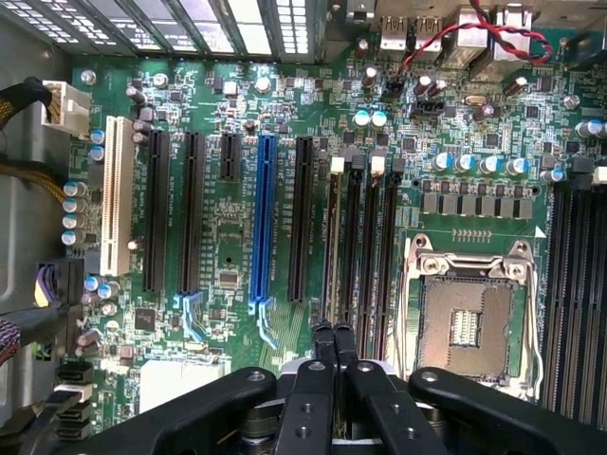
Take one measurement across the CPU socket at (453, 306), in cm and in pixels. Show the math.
Physical size ~ 7.5 cm
Opposite edges: (401, 297), (537, 321)
Apparent size = sqrt((537 - 401)**2 + (321 - 297)**2) = 138 px
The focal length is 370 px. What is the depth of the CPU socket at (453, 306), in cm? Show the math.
Distance from the camera = focal length * physical size / apparent size = 370 * 7.5 / 138 = 20.1 cm
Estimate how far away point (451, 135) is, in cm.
20.5
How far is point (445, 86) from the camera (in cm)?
19.3
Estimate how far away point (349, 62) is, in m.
0.206
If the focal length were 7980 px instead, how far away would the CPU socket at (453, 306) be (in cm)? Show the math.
Distance from the camera = focal length * physical size / apparent size = 7980 * 7.5 / 138 = 433.7 cm
